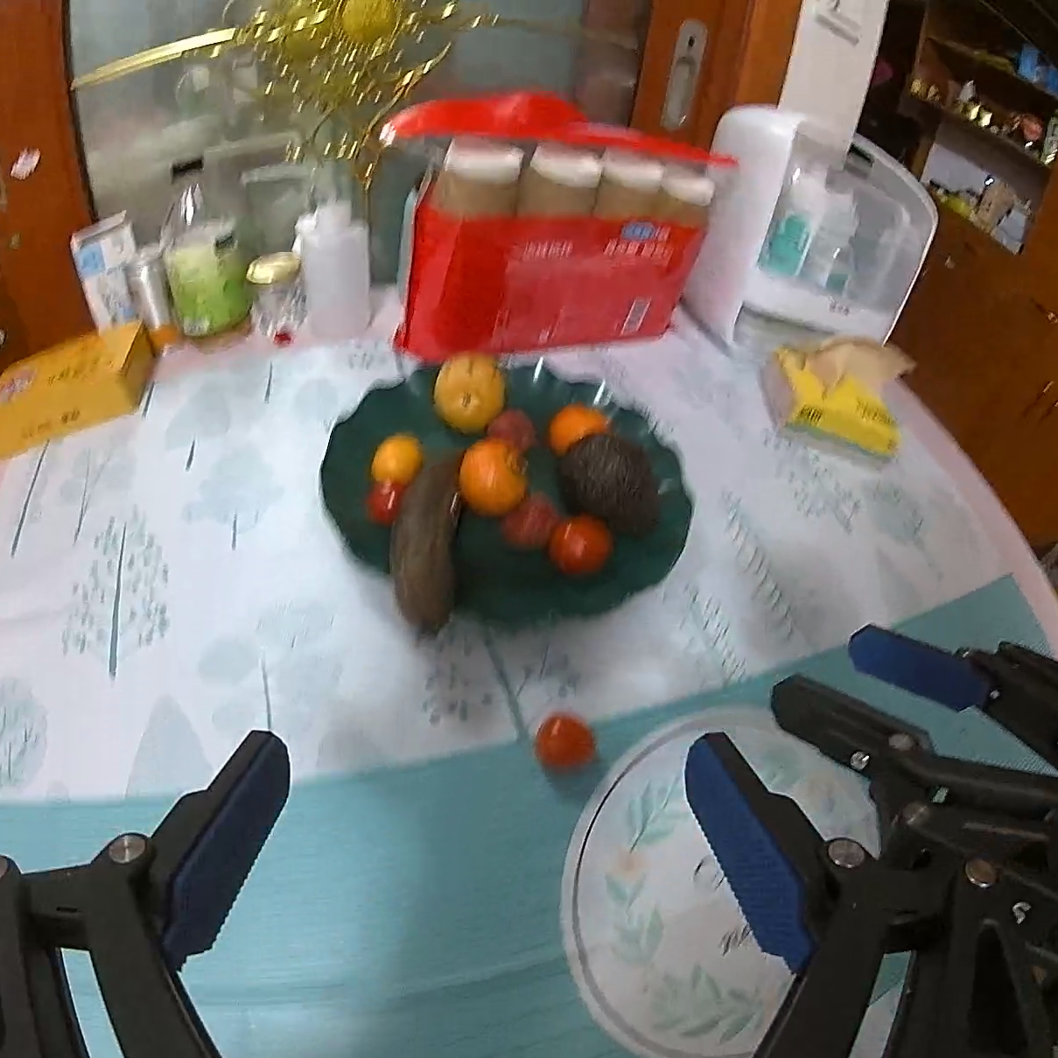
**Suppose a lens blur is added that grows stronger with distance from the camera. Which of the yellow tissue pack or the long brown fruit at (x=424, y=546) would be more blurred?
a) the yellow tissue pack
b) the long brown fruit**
a

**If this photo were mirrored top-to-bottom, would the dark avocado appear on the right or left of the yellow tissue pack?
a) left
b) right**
a

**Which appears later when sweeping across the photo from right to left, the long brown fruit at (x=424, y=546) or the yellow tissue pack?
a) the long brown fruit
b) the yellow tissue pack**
a

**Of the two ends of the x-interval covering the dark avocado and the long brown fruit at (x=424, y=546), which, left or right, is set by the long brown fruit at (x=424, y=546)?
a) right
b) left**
b

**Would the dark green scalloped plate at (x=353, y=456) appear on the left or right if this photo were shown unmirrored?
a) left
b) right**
a

